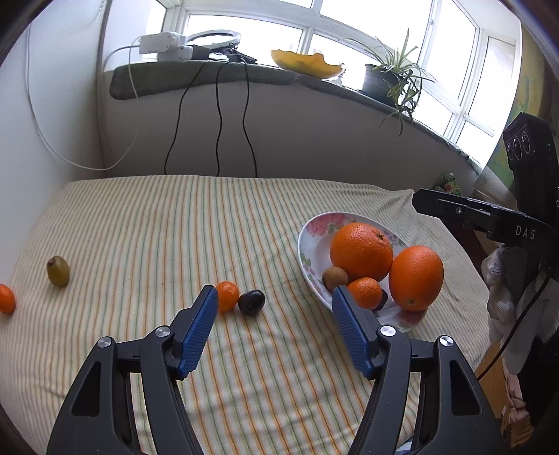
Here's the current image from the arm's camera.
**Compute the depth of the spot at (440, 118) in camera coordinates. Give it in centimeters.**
129.9 cm.

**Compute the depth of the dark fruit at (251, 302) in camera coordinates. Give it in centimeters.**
18.0 cm.

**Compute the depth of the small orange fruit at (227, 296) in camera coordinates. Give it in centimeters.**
18.1 cm.

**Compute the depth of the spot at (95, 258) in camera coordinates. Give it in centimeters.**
18.4 cm.

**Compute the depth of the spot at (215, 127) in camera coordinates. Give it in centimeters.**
42.1 cm.

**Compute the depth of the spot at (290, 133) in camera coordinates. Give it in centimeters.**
48.8 cm.

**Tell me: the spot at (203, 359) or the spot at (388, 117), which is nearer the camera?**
The spot at (203, 359).

